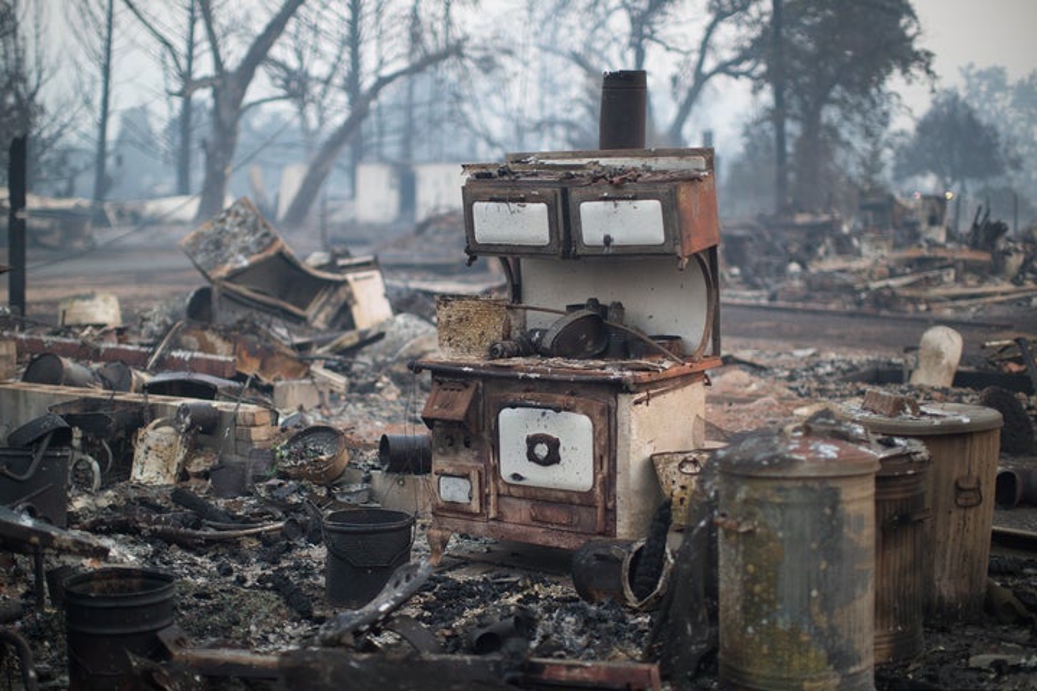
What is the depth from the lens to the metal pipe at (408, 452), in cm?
777.0
